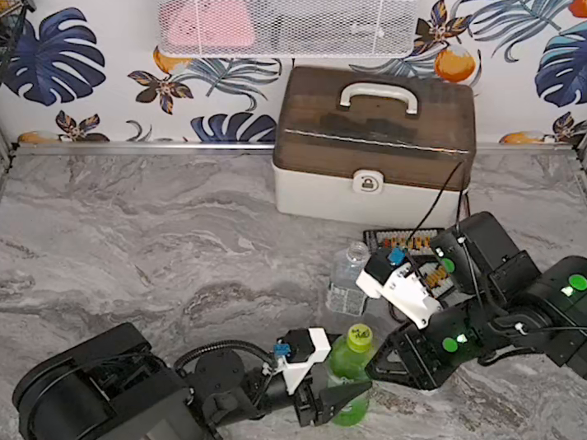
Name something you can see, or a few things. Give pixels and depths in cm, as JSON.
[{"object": "pink triangle card", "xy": [216, 15], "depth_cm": 92.0}, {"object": "brown lid storage box", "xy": [349, 146], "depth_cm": 96.8}]
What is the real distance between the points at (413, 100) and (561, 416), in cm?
53.1
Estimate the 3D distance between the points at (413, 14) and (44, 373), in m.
0.811
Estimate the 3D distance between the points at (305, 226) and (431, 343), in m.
0.520
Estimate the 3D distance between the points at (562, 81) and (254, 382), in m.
0.831
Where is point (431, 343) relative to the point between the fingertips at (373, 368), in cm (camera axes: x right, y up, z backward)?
4.4, 4.8, 8.9
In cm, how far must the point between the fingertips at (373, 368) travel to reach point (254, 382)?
15.0
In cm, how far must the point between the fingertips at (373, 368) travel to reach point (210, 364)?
18.9
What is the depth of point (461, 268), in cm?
58.4
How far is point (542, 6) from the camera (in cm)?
102.9
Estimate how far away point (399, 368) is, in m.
0.702
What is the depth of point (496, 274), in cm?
55.7
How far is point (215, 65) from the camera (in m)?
1.136
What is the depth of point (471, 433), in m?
0.883
